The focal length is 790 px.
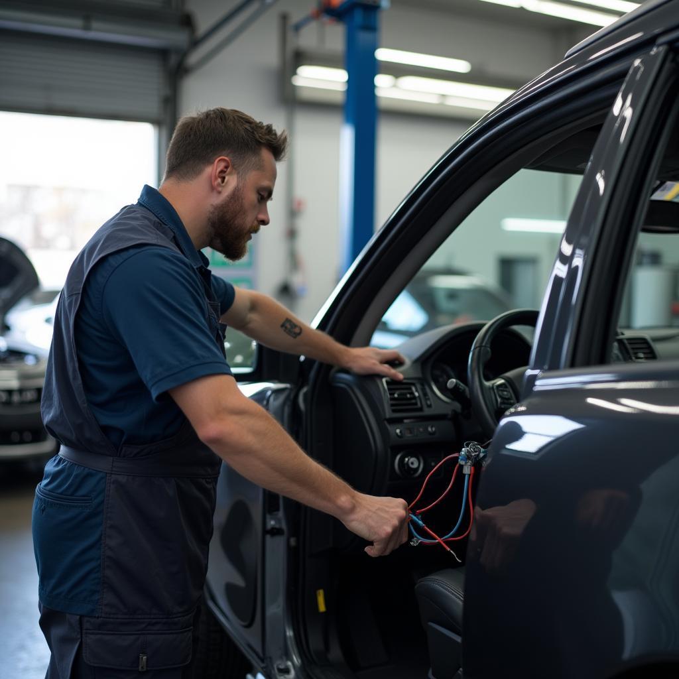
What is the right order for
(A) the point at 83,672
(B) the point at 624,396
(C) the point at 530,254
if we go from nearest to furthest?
(B) the point at 624,396, (A) the point at 83,672, (C) the point at 530,254

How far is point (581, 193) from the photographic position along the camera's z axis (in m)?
1.22

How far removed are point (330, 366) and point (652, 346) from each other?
3.31 feet

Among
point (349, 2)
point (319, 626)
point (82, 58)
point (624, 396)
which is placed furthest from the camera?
point (82, 58)

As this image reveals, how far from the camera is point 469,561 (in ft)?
4.20

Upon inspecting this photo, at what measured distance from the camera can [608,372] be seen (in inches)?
43.2

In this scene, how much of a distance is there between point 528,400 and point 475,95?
11415mm

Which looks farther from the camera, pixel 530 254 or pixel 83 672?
pixel 530 254

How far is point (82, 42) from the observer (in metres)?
9.84

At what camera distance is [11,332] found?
6.43 m

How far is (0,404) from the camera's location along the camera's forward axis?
5504 mm

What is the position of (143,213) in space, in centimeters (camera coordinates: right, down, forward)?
(-42, -27, 169)

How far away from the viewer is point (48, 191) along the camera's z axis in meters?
10.7

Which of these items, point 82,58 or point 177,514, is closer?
point 177,514

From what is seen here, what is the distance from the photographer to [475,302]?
830 centimetres

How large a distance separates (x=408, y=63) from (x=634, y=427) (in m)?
10.5

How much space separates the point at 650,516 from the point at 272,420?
2.39 feet

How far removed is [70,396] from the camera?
1616mm

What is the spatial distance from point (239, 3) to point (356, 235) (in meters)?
5.51

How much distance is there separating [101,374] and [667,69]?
1.15m

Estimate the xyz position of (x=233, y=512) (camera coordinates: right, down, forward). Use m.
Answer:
(-0.30, 0.48, 2.23)

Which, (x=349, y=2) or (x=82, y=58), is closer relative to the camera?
(x=349, y=2)

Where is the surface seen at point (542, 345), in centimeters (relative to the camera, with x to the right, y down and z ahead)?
(32, 1, 124)
